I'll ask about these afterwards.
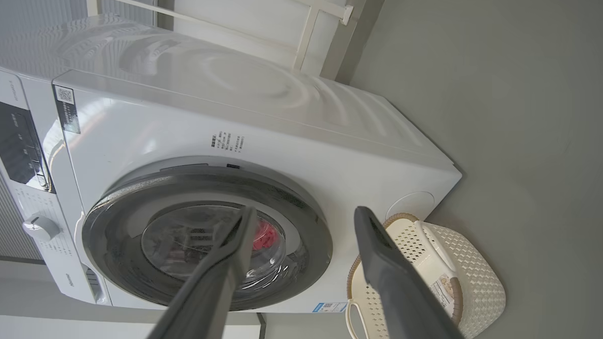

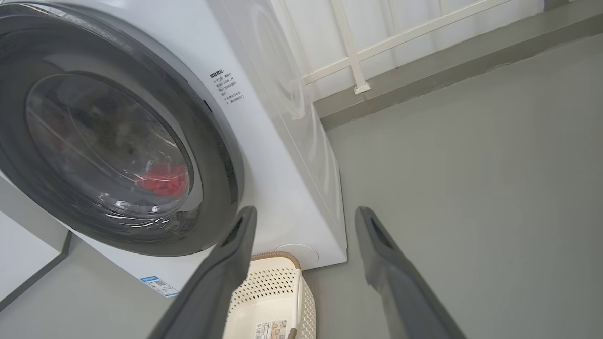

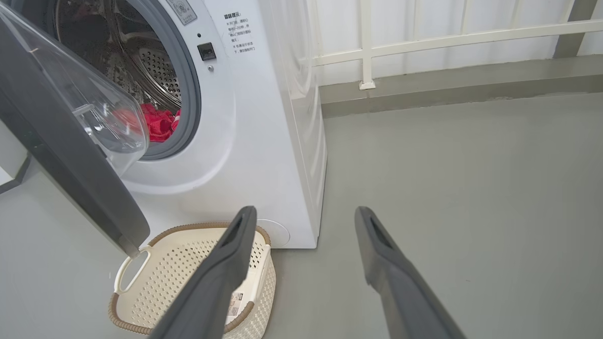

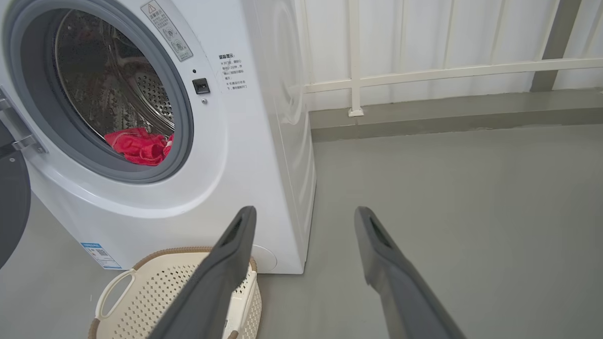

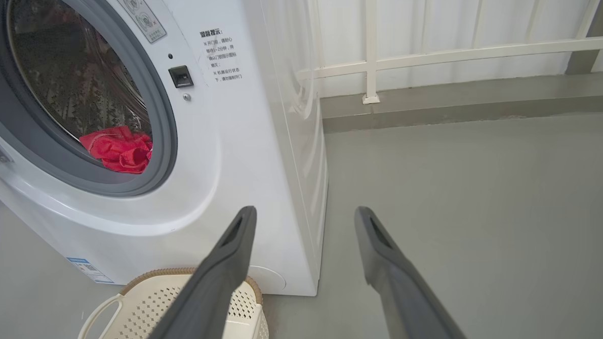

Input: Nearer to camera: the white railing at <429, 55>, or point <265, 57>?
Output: Point <265, 57>
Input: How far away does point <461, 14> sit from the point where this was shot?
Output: Approximately 0.892 m
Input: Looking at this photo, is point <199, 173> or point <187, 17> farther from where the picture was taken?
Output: Point <199, 173>
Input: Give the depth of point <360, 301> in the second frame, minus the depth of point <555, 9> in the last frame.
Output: -0.298 m
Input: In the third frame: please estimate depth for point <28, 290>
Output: Approximately 0.675 m
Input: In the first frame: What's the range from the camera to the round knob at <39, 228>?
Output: Approximately 0.415 m
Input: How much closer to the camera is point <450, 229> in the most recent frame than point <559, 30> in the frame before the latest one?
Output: 0.319 m
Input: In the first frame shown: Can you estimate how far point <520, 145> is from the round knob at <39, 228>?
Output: Approximately 0.866 m
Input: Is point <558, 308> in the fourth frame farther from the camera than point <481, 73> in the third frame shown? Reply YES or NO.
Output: NO
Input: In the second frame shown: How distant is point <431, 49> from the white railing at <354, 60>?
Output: Approximately 0.361 m
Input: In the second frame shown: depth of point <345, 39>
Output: Approximately 1.075 m
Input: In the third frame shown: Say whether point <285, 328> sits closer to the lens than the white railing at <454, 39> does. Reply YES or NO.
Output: YES
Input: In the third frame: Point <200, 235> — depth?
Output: Approximately 0.566 m
